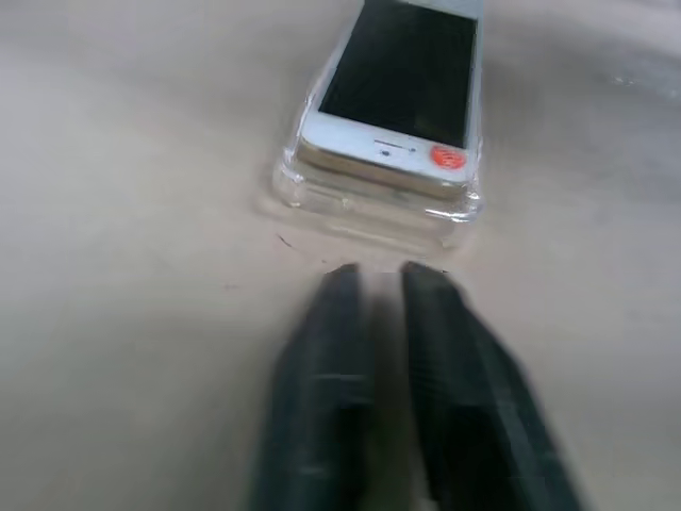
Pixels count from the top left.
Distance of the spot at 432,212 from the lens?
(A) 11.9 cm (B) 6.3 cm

A

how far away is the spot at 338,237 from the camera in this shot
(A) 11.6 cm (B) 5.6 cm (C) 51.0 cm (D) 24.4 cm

A

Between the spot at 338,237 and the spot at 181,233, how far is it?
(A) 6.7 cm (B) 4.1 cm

B

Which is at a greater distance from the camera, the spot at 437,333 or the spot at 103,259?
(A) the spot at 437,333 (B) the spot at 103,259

B

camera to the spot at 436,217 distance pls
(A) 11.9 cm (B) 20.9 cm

A

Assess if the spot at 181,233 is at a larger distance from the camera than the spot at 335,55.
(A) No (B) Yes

A

